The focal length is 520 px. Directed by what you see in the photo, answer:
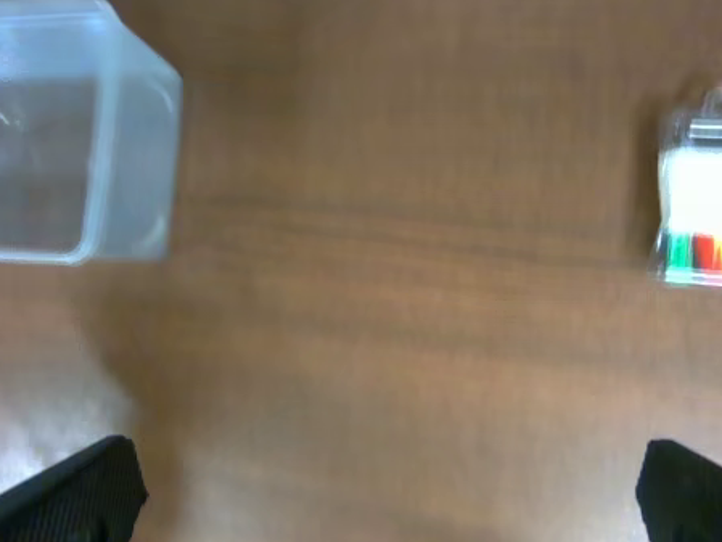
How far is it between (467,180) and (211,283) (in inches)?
8.76

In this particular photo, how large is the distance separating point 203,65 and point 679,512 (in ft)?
1.543

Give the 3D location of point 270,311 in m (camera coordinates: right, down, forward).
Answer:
(-0.071, 0.032, 0.420)

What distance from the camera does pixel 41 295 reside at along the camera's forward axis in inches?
19.01

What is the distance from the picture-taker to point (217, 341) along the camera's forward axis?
1.416ft

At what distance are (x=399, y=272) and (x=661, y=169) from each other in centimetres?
19.0

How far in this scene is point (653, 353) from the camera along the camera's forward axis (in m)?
0.342

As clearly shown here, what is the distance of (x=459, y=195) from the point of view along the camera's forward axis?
1.267 feet

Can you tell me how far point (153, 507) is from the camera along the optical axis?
1.434 feet

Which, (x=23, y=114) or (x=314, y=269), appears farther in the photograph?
(x=23, y=114)

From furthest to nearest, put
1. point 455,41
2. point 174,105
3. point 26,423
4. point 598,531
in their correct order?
point 26,423, point 174,105, point 455,41, point 598,531

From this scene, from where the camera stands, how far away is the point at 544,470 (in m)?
0.356

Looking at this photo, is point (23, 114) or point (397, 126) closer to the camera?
point (397, 126)

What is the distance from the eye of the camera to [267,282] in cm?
42.3

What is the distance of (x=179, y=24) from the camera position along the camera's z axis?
1.523 ft

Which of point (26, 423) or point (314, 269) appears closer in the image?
point (314, 269)

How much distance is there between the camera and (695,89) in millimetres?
347

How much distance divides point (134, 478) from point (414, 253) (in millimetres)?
311

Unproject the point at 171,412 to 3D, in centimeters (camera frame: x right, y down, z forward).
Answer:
(-15.7, 11.7, 43.9)

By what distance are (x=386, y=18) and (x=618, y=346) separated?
304mm

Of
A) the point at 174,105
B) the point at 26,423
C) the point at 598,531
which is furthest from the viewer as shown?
the point at 26,423

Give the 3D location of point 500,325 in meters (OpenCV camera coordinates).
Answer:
(0.101, 0.039, 0.371)

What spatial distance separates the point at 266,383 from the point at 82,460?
0.343 metres
